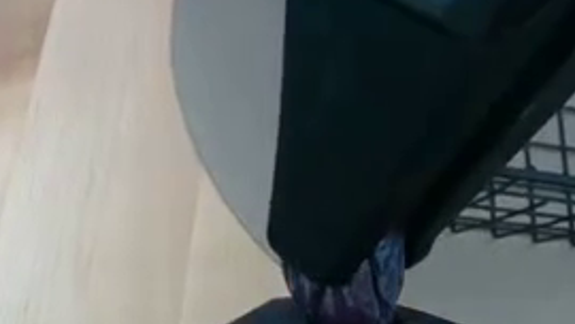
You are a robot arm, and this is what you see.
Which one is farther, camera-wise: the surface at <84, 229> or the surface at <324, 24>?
The surface at <84, 229>.
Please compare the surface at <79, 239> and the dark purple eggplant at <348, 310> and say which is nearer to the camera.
The dark purple eggplant at <348, 310>.
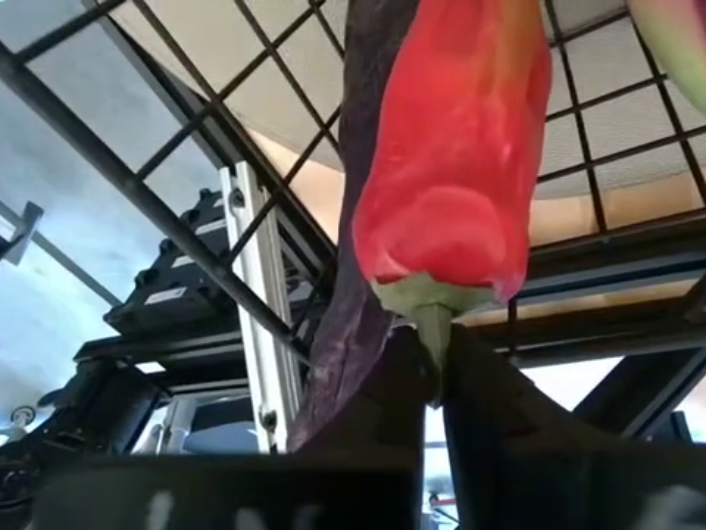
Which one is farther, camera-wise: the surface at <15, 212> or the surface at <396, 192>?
The surface at <15, 212>.
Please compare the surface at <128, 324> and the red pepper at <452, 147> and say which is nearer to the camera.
The red pepper at <452, 147>.
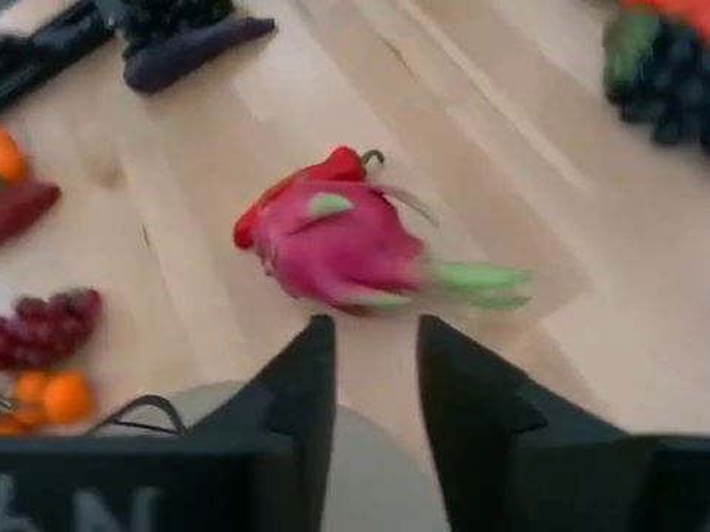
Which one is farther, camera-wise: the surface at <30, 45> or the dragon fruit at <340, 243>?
The surface at <30, 45>.
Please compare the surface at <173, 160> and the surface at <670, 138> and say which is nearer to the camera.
The surface at <670, 138>.
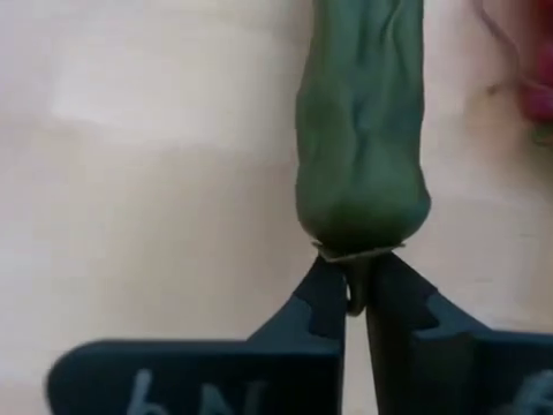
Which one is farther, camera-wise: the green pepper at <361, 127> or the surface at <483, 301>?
The surface at <483, 301>.
